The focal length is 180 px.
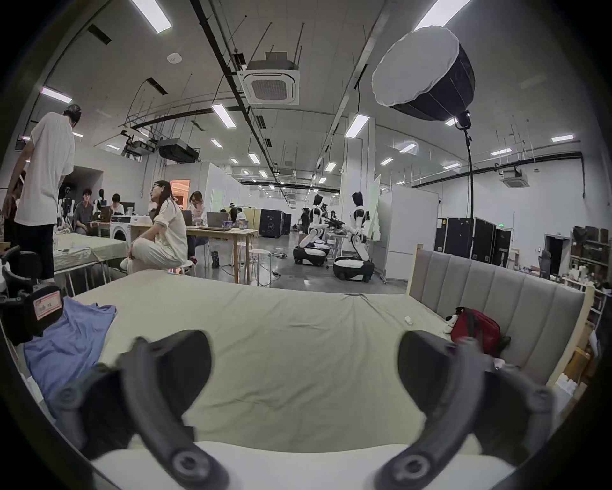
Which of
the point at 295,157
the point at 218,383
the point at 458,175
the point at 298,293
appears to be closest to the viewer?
the point at 218,383

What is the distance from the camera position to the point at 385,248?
3132 mm

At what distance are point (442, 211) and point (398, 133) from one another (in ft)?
12.044

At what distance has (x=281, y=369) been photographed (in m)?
0.453

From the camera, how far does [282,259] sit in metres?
4.199

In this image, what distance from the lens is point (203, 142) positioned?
6102 mm

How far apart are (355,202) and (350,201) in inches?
115.26

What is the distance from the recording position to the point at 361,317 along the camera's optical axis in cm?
81.7

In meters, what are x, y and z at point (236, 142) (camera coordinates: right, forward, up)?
(-2.945, 6.490, 4.320)

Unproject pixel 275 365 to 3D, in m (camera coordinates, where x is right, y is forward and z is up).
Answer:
(-0.092, 0.463, -0.361)

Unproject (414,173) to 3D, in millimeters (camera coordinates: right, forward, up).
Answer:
(5037, 7018, 3326)

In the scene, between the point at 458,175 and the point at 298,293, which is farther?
the point at 458,175

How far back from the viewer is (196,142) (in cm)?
593.1

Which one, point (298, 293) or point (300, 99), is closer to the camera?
point (298, 293)

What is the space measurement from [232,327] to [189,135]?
811.4cm

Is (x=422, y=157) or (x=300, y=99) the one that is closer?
(x=300, y=99)

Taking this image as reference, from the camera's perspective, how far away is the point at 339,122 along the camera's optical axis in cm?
558.1

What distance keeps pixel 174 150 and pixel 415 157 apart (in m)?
9.481

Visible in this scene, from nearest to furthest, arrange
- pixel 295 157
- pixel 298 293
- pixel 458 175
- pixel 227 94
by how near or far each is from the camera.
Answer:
pixel 298 293 → pixel 227 94 → pixel 458 175 → pixel 295 157

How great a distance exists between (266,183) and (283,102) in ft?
16.267

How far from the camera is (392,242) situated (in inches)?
117.81

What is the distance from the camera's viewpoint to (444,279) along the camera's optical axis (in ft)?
2.671

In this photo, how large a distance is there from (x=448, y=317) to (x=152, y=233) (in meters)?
1.971
